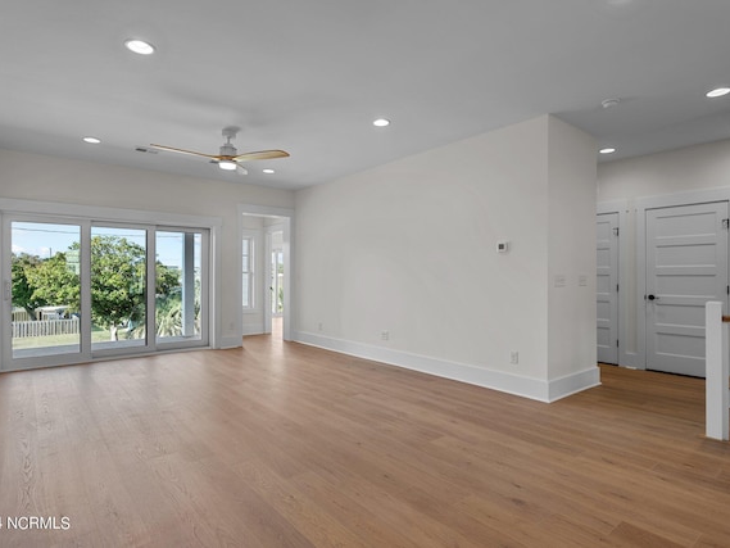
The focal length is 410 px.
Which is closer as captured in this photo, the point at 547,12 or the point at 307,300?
the point at 547,12

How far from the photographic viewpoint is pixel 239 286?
23.0 feet

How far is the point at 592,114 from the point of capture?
399cm

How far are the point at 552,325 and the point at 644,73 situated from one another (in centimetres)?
228

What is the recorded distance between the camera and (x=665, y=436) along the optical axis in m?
3.10

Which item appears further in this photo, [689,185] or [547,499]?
[689,185]

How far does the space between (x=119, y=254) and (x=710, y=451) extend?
7.03m

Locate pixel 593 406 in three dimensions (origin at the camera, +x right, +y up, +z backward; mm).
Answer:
(2160, -1250, -3854)

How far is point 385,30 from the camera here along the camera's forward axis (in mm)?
2617

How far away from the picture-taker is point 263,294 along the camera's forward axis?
8.74m

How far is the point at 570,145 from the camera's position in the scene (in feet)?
14.0

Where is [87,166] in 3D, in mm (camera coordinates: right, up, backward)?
(-3871, 1505, -5706)

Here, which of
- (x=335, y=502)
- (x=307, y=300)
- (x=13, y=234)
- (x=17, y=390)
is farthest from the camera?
(x=307, y=300)

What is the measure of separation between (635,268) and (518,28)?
4.18 meters

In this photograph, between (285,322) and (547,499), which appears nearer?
(547,499)

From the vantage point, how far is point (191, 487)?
2.37 metres

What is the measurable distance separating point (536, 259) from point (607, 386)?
1.75m

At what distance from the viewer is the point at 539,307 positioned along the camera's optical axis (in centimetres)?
409

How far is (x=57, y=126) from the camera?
432 cm

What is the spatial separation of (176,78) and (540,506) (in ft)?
12.8

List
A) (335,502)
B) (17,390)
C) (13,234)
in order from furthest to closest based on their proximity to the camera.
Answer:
(13,234), (17,390), (335,502)

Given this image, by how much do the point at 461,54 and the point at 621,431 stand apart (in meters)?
3.13

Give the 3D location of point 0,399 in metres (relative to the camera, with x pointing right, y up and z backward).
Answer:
(-3.58, -1.24, -4.01)
